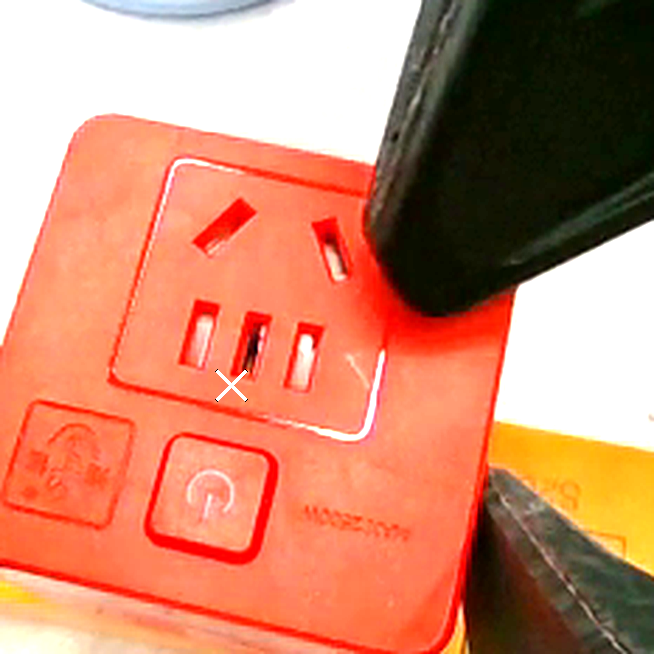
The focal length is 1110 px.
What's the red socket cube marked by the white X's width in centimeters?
5.8cm
